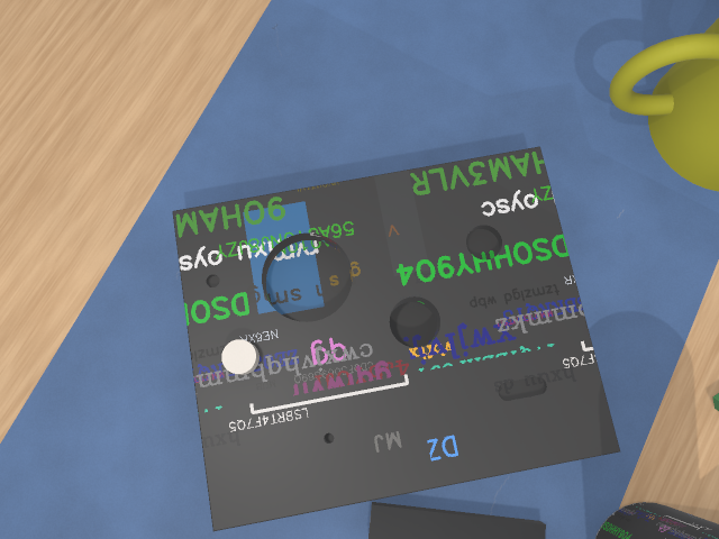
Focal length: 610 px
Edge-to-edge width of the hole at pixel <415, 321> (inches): 1
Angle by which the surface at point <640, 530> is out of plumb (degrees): 0
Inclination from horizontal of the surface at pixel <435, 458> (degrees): 0
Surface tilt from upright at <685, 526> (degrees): 0
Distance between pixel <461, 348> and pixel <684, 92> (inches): 6
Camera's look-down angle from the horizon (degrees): 78
